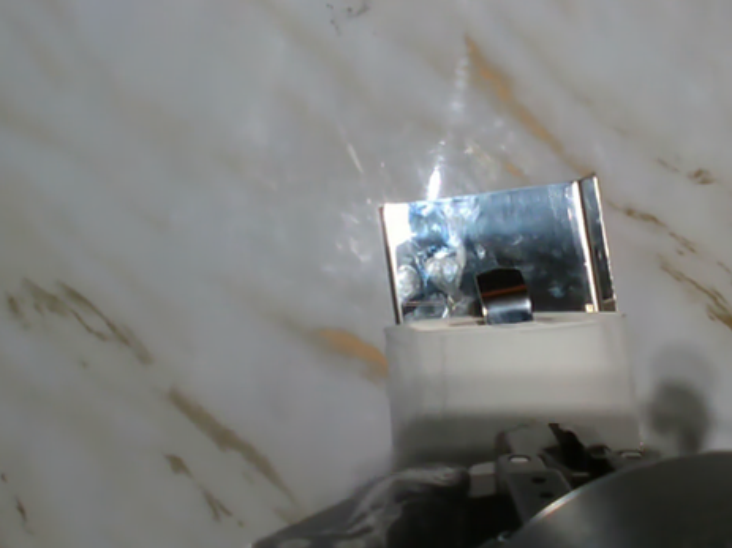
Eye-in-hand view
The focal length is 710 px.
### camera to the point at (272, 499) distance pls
340 millimeters

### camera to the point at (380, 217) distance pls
343 millimeters

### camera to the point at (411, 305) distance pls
336 millimeters

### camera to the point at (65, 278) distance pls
353 millimeters

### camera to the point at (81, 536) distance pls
347 millimeters

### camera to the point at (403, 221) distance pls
340 millimeters

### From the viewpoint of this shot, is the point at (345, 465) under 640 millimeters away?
yes

